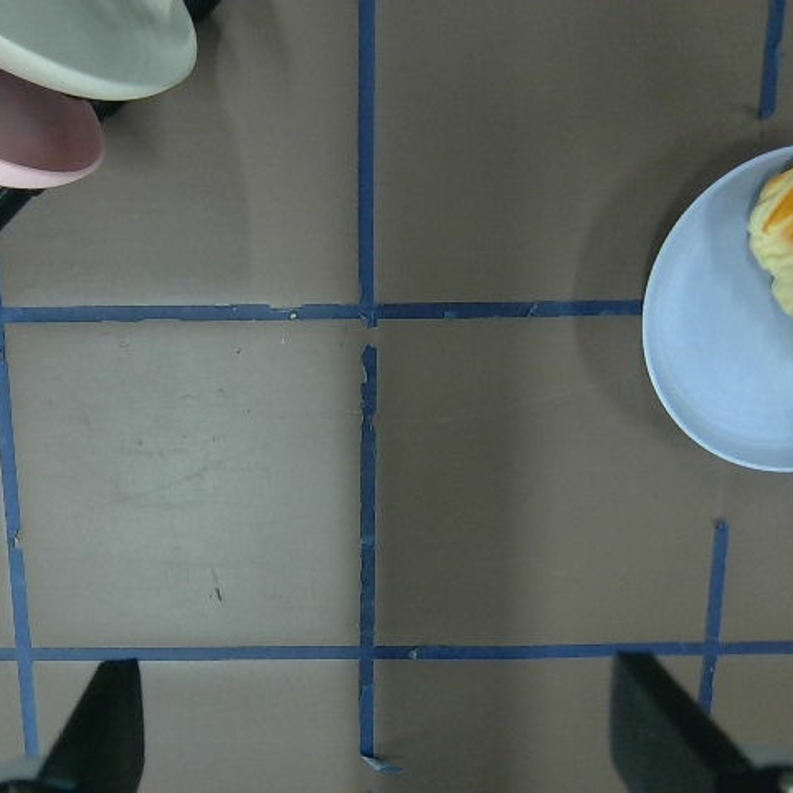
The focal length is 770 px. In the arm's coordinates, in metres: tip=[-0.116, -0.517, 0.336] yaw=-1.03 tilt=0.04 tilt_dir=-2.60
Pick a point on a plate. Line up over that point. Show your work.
Plate: pixel (737, 375)
Going straight down, the gripper lands at: (332, 405)
Gap right in the picture ~ 0.264 m
Gap up in the picture ~ 0.016 m
Picture right, in the arm's axes = (cos(yaw), sin(yaw)) = (cos(-1.03), sin(-1.03)) = (0.515, -0.857)
Picture up, in the arm's axes = (-sin(yaw), cos(yaw)) = (0.857, 0.515)
Move = gap right * picture right + gap up * picture up = 0.264 * (0.515, -0.857) + 0.016 * (0.857, 0.515) = (0.150, -0.218) m
Goal = tip + move = (-0.116, -0.517) + (0.150, -0.218) = (0.034, -0.735) m
Distance to move = sqrt(0.150**2 + (-0.218)**2) = 0.265 m
Lined up to begin with (within 0.02 m)? 0.265 >= 0.02, so no
